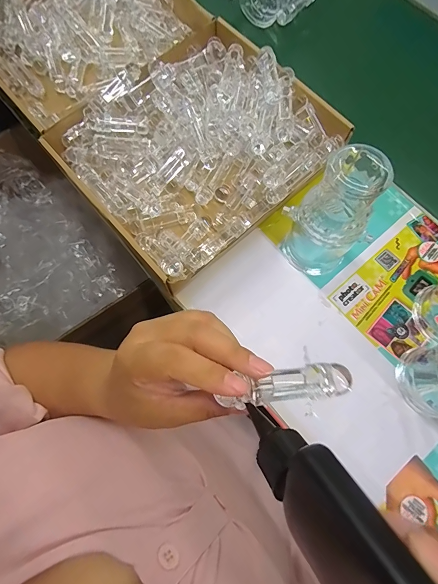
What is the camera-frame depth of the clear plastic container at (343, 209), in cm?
37.1
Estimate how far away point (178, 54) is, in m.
0.427
